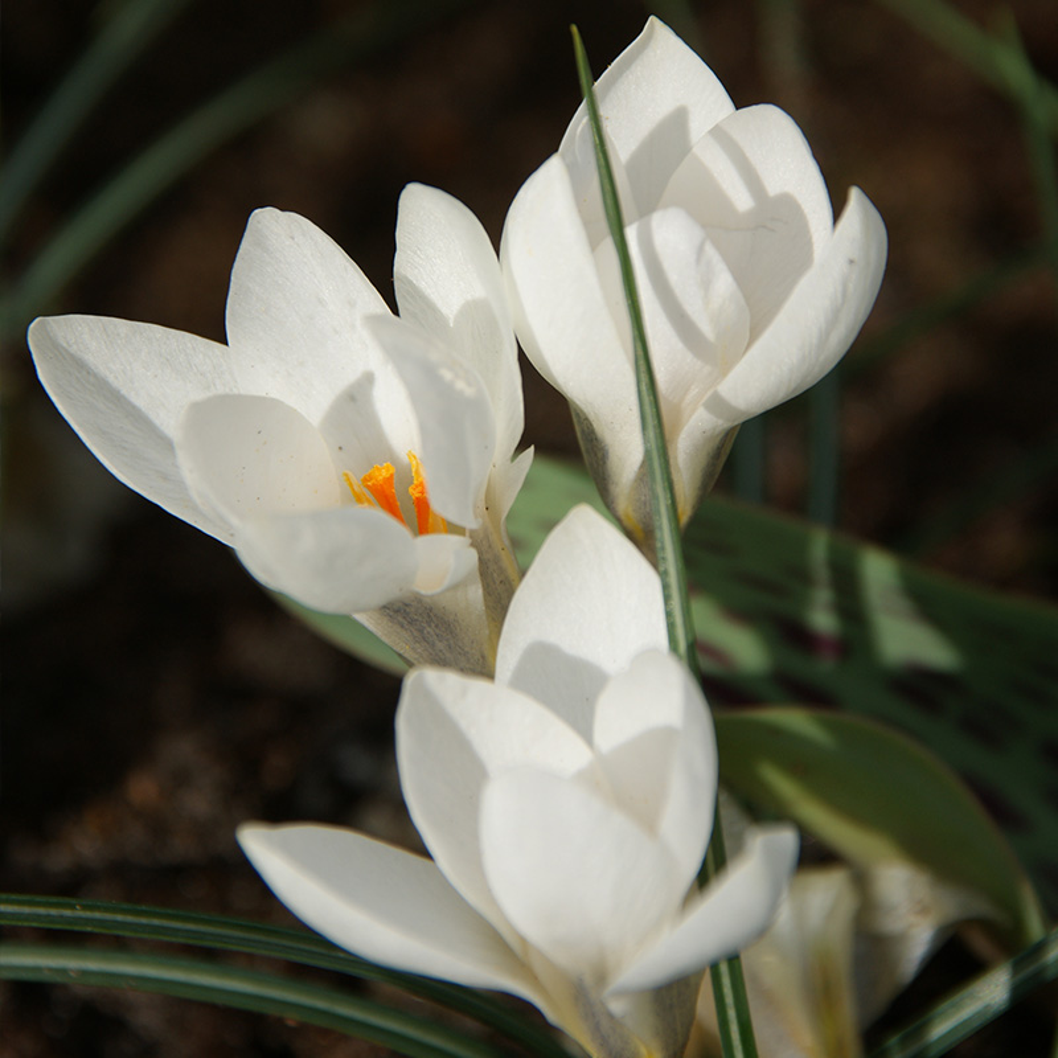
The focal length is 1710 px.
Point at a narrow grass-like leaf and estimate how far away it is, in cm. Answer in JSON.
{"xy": [647, 397], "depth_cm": 13.4}
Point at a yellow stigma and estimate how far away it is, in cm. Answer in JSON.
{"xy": [388, 499], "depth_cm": 15.4}
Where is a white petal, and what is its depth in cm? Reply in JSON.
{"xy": [569, 315], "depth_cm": 13.9}
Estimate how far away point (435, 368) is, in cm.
13.0
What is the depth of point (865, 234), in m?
0.136
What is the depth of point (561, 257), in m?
0.137
